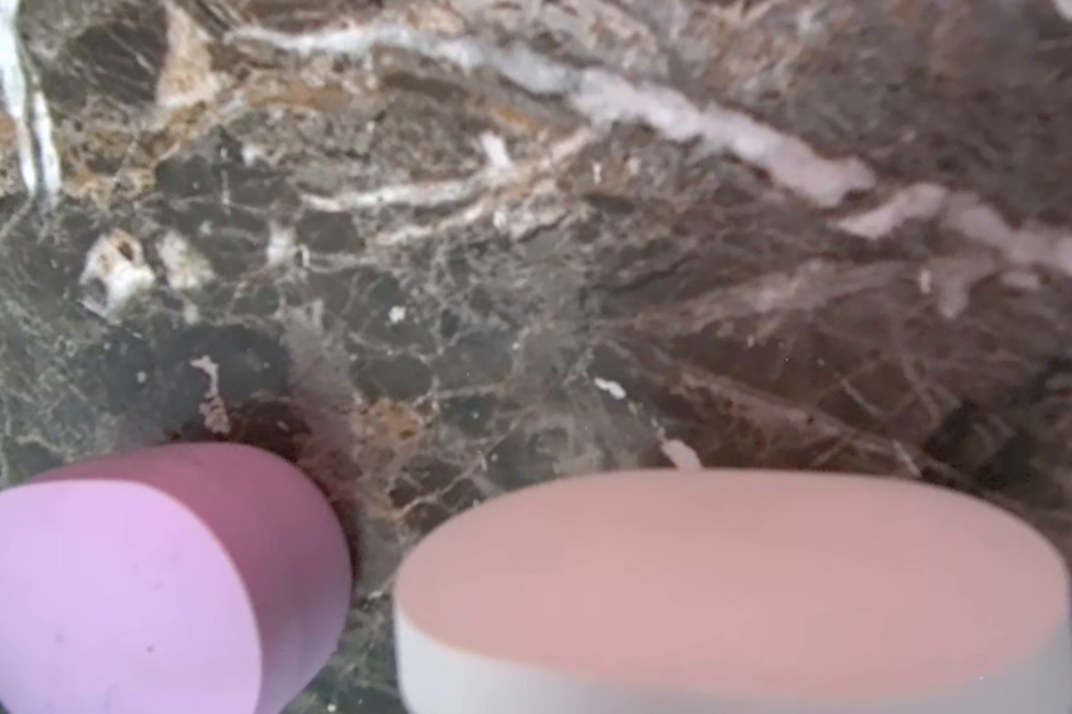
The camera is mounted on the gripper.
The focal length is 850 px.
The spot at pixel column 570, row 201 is 0.0 inches above the work surface.
